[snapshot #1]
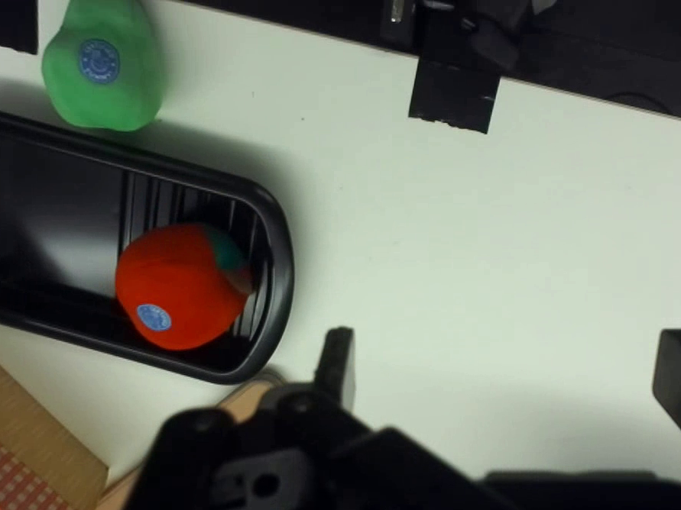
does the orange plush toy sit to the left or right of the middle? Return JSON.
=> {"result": "left"}
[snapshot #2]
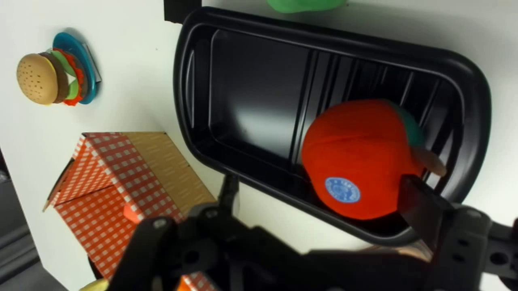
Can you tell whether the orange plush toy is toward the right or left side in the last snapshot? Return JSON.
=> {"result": "right"}
